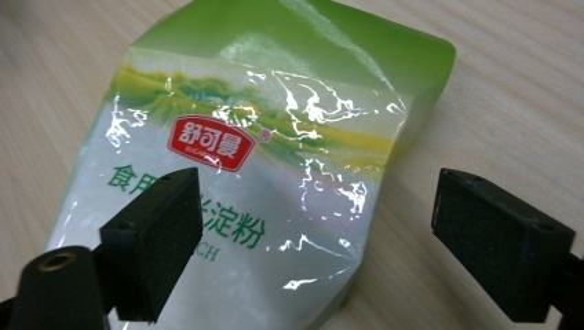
Out of the point at (227, 106) and the point at (25, 54), which one is the farther away? Answer in JSON. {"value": "point at (25, 54)"}
Range to the point at (515, 182), in cm? Answer in JSON. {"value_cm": 11.0}
Distance from the pouch at (255, 179) to the point at (526, 47), in cm? Answer in JSON. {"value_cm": 11.9}
Find the distance between the point at (384, 248) and the camera. Give it in cm. Answer in JSON. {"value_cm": 12.1}
Where along the depth axis is the pouch at (255, 179), counting from the camera, in cm? Answer in JSON. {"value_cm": 12.2}
what is distance of the point at (389, 299) to the camera
Give it in cm. Answer in JSON. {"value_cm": 11.8}
For this image, determine the depth of the point at (526, 47). Give it in cm. Answer in JSON. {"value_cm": 11.6}
